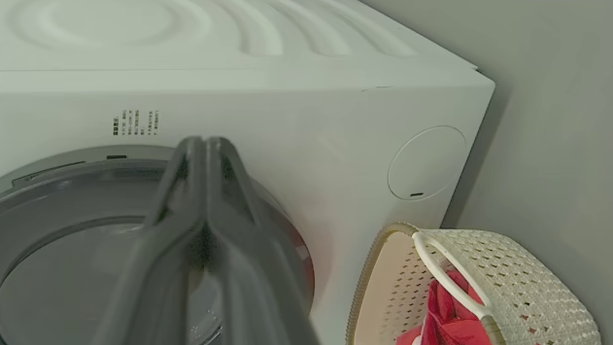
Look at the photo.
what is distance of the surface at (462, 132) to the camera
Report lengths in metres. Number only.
0.560
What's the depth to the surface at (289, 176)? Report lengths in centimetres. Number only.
52.4
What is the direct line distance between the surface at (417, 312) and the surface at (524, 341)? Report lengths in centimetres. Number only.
19.4
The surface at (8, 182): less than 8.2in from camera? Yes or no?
no
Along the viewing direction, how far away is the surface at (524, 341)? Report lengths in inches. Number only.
18.7
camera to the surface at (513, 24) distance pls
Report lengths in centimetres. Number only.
60.1
